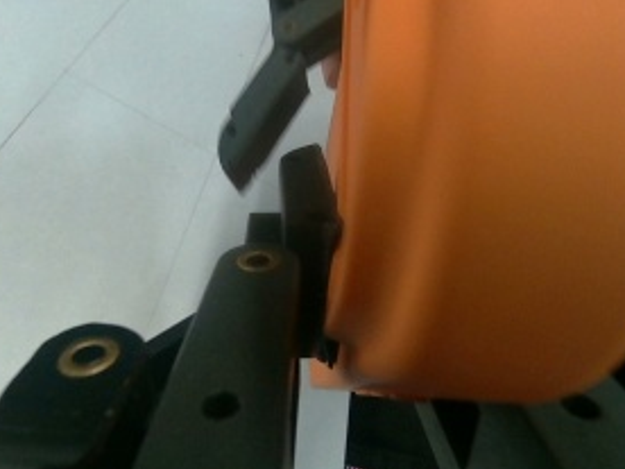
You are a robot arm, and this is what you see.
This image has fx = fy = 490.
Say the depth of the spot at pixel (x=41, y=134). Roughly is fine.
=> Maybe 23 cm.
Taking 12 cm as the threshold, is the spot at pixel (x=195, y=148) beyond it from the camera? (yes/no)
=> yes
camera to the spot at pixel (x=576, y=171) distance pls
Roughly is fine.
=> About 5 cm from the camera.
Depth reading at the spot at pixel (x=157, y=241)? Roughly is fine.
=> It's 24 cm away.
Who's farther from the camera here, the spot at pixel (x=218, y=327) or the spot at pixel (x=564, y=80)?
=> That would be the spot at pixel (x=218, y=327).
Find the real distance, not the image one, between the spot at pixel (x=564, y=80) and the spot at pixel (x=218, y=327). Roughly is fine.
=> About 5 cm, straight-line.
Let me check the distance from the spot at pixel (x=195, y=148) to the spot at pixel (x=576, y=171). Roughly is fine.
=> My estimate is 26 cm.
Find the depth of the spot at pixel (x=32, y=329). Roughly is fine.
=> 19 cm or so.
